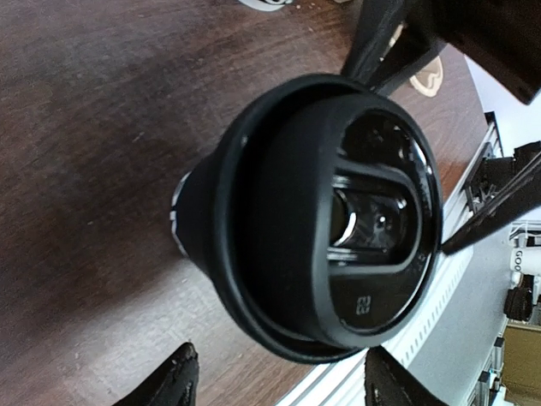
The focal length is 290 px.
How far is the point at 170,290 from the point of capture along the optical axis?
0.16 m

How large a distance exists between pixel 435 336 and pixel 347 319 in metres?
0.36

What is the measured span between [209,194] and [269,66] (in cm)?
17.0

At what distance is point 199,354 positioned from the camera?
6.46 inches

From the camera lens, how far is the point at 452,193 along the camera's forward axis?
14.02 inches

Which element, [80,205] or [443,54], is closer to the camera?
[80,205]

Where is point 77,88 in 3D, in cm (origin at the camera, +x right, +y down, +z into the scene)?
(-11.1, -6.6, 13.2)

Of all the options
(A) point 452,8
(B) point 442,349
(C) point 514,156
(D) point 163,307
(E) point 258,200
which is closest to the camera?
(E) point 258,200

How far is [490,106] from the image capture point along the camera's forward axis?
52.0 cm

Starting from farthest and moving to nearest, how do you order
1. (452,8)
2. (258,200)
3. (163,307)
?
1. (163,307)
2. (452,8)
3. (258,200)

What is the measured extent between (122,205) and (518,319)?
869 mm

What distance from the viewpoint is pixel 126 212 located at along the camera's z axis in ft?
0.48

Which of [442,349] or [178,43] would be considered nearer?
[178,43]

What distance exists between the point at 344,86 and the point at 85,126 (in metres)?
0.14

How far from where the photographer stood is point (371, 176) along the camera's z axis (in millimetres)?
71

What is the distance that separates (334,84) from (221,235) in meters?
0.05

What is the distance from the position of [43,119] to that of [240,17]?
15.4 centimetres

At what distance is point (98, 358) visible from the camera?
0.13 metres

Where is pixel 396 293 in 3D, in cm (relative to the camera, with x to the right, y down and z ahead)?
(3.7, 2.6, 7.6)

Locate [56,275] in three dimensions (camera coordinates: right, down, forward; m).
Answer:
(-0.116, 0.038, 0.124)

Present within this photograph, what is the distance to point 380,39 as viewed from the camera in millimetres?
85

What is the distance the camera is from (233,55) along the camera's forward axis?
0.606ft

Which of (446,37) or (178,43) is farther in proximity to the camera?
(178,43)
